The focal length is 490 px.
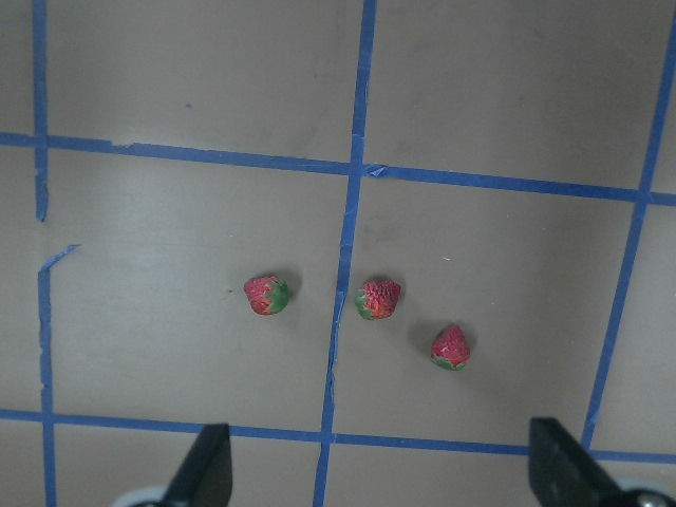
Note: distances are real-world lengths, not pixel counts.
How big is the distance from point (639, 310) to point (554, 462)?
1.165ft

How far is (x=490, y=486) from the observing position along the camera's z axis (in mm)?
453

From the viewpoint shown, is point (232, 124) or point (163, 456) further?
point (163, 456)

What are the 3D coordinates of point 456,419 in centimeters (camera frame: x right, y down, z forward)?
(10.5, 14.7, 43.8)

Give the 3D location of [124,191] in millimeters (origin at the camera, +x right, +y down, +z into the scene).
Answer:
(-170, -51, 387)

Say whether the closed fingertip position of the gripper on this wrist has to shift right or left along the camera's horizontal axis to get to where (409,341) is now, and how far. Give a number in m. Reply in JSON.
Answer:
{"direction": "right", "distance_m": 0.048}

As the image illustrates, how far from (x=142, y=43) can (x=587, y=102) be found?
34.4 cm

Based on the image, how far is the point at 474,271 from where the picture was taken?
0.409m

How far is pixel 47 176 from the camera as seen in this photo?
38.2cm

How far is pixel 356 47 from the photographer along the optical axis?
369 mm

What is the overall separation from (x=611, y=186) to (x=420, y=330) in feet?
0.636

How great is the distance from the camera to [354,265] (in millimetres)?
406

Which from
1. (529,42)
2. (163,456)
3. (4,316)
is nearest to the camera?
(529,42)

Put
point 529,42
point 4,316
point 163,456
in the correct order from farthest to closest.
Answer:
point 163,456 > point 4,316 > point 529,42

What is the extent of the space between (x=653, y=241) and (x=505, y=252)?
4.91 inches

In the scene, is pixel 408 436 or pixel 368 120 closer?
pixel 368 120

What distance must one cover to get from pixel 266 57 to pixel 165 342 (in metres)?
0.246

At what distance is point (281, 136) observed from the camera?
1.252 feet

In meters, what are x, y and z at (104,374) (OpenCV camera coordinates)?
(-0.201, 0.102, 0.418)

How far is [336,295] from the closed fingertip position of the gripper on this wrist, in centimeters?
25.2

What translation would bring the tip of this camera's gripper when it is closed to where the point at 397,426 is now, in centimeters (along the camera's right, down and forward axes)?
(4.0, 9.5, 27.7)

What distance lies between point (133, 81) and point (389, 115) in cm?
19.6

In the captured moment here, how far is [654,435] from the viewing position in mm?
446

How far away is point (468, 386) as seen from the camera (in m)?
0.431

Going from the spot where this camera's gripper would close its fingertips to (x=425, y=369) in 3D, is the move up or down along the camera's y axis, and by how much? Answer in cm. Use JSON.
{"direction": "down", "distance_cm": 4.1}

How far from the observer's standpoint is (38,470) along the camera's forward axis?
436 millimetres

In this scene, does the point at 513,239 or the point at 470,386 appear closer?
the point at 513,239
